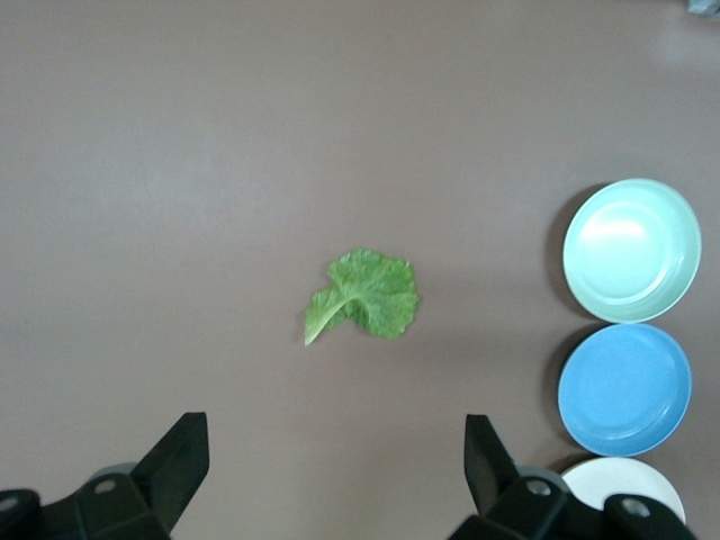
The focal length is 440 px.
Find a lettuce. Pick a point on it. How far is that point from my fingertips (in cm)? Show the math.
Where the fingertips would meet: at (336, 439), depth ≈ 16.4 cm
Lettuce: at (371, 293), depth ≈ 59.6 cm
Forward = object depth - fingertip depth = 59.6 - 16.4 = 43.2 cm
Right of the fingertips ≈ 2.1 cm
Down from the fingertips ≈ -3.7 cm
Straight-line distance = √(forward² + right² + down²) = √(43.2² + 2.1² + (-3.7)²) = 43.4 cm
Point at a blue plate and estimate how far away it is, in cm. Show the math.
Position in the image: (626, 381)
Opposite edges: (624, 324), (624, 456)
Size in the image = 456 - 324 = 132 px
Real size ≈ 19.6 cm
Depth = focal length × real size / size in the image = 440 × 19.6 / 132 = 65.3 cm
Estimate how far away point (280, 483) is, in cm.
62.0
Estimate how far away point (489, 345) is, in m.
0.622
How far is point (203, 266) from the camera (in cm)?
58.3
